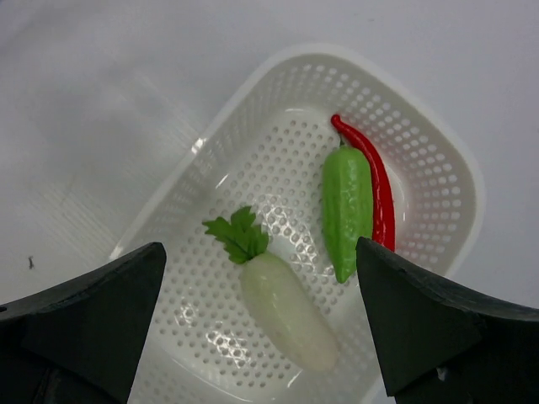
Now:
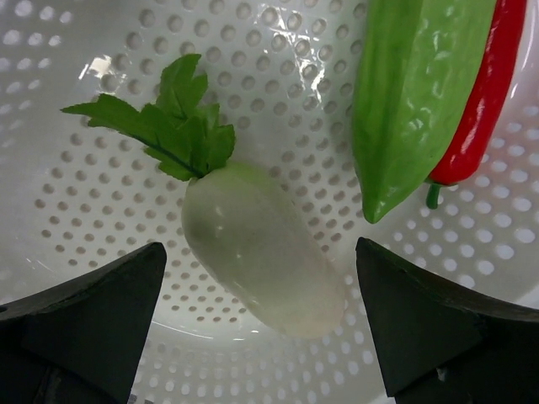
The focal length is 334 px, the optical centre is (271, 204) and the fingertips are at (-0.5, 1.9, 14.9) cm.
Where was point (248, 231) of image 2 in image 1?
[277, 285]
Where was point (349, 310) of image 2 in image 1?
[341, 356]
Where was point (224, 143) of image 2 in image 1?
[264, 239]
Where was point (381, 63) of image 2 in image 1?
[328, 206]
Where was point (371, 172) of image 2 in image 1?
[336, 253]
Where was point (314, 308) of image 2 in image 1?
[317, 342]
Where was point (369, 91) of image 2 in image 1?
[327, 217]
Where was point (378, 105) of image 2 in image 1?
[332, 222]
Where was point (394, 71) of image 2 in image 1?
[335, 207]
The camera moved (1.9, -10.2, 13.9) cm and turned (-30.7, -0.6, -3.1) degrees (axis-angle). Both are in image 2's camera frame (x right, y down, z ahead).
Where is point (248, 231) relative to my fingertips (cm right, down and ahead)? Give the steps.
Same point in image 1: (277, 285)
Lens distortion: small
Without the rotation = (277, 285) rotated by (30.7, 0.6, 3.1) degrees = (281, 102)
Disparity in y = 102 − 231 = -129 px
Pixels from centre = 102 − 204 = -102 px
Depth = (focal length × move down − pixels from centre × move ahead) / disparity = (334 × (-10.2) − (-102) × 13.9) / (-129) = (-3406.8 − (-1417.8)) / (-129) = -1989 / (-129) = 15.4 cm
Right of the camera = (x − centre x) × depth / focal length = (248 − 271) × 15.4 / 334 = -1.1 cm
Down from the camera = (y − centre y) × depth / focal length = (231 − 204) × 15.4 / 334 = 1.2 cm
Offset = (right, down, depth) − fingertips = (-1.1, 1.2, 15.4) − (-0.5, 1.9, 14.9) = (-0.6, -0.7, 0.5) cm
Would closing now pinch that exact spot? maybe
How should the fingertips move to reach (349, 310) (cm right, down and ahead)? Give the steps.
Same point in image 1: (341, 356)
Lens distortion: small
Without the rotation = (341, 356) rotated by (30.7, 0.6, 3.1) degrees = (336, 171)
Disparity in y = 171 − 310 = -139 px
Pixels from centre = 171 − 204 = -33 px
Depth = (focal length × move down − pixels from centre × move ahead) / disparity = (334 × (-10.2) − (-33) × 13.9) / (-139) = (-3406.8 − (-458.7)) / (-139) = -2948.1 / (-139) = 21.2 cm
Right of the camera = (x − centre x) × depth / focal length = (349 − 271) × 21.2 / 334 = 5.0 cm
Down from the camera = (y − centre y) × depth / focal length = (310 − 204) × 21.2 / 334 = 6.7 cm
Offset = (right, down, depth) − fingertips = (5.0, 6.7, 21.2) − (-0.5, 1.9, 14.9) = (5.5, 4.8, 6.3) cm
Would closing now pinch that exact spot? no
